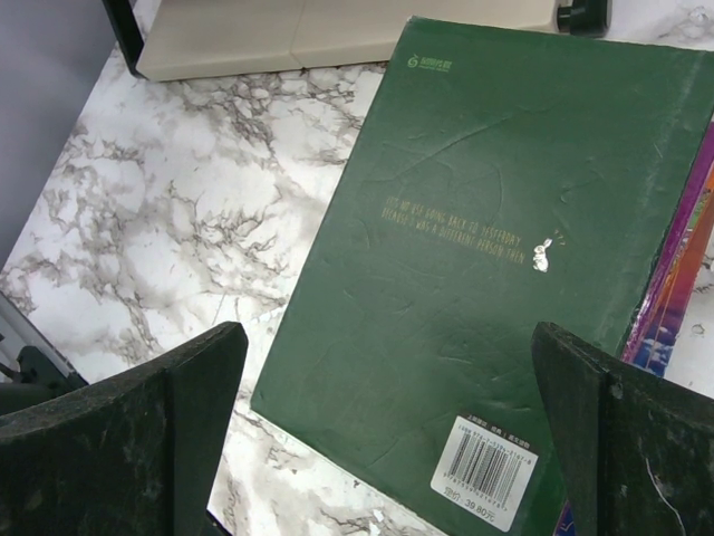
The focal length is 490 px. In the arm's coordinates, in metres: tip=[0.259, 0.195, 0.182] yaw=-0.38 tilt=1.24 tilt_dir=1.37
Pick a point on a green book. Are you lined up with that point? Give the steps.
Green book: at (510, 190)
Where the gripper would land, going straight down: (458, 356)
Gap right in the picture ≈ 0.029 m
Gap up in the picture ≈ 0.069 m
Picture right, in the arm's axes = (cos(yaw), sin(yaw)) = (cos(-0.38), sin(-0.38)) = (0.929, -0.371)
Picture up, in the arm's axes = (-sin(yaw), cos(yaw)) = (0.371, 0.929)
Move = gap right × picture right + gap up × picture up = 0.029 × (0.929, -0.371) + 0.069 × (0.371, 0.929) = (0.053, 0.053) m
Target = tip + move = (0.259, 0.195) + (0.053, 0.053) = (0.312, 0.248) m
Distance to move = √(0.053² + 0.053²) = 0.075 m
Lined up (within 0.02 m)? 0.075 ≥ 0.02, so no
